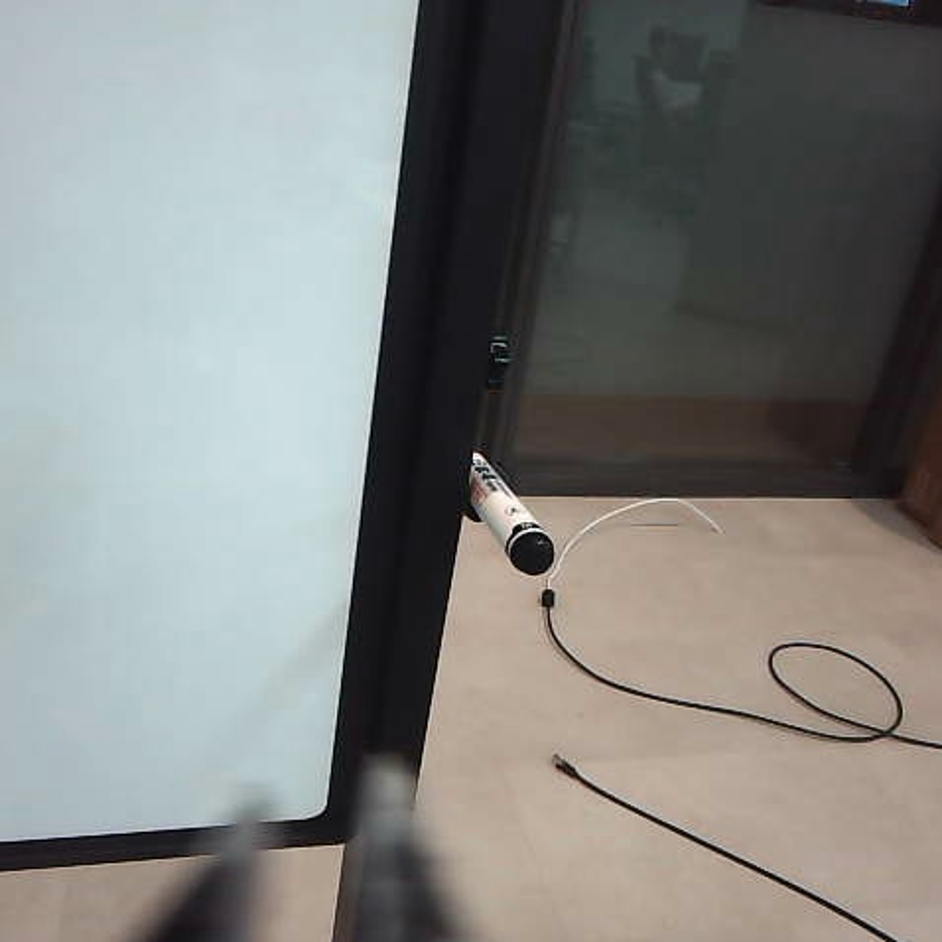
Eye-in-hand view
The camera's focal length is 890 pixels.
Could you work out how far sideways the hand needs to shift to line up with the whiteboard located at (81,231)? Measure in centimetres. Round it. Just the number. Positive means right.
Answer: -9
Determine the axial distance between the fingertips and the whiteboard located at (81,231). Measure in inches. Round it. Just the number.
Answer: 8
